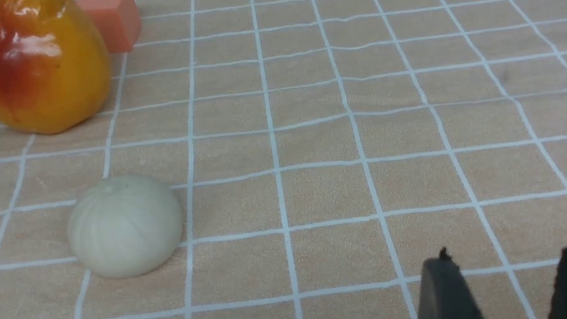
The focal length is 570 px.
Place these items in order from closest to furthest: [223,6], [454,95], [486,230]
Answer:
[486,230], [454,95], [223,6]

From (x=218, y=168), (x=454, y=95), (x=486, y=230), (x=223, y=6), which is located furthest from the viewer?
(x=223, y=6)

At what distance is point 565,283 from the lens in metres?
0.10

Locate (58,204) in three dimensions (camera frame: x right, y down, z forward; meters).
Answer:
(-0.121, 0.024, 0.307)

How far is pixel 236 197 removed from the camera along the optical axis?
301 mm

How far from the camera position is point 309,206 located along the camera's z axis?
0.960 feet

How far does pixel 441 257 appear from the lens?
256 mm

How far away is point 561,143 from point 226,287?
0.20 meters

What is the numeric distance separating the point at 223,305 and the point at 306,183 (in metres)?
0.08

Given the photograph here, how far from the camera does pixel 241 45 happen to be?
41.5cm

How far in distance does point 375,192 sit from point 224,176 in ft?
0.27

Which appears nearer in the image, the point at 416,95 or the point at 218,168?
the point at 218,168

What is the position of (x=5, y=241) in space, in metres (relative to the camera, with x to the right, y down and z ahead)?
(-0.141, 0.042, 0.290)

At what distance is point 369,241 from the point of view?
0.27 metres

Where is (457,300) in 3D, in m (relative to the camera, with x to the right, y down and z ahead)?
(0.029, 0.023, 0.094)

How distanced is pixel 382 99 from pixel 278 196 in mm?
103

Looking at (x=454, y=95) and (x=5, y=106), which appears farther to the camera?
(x=454, y=95)

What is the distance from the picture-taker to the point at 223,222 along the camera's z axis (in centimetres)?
28.9

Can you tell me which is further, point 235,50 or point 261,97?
point 235,50

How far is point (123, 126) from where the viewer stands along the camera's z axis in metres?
0.35

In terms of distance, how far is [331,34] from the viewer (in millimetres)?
416

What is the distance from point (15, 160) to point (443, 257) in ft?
0.81
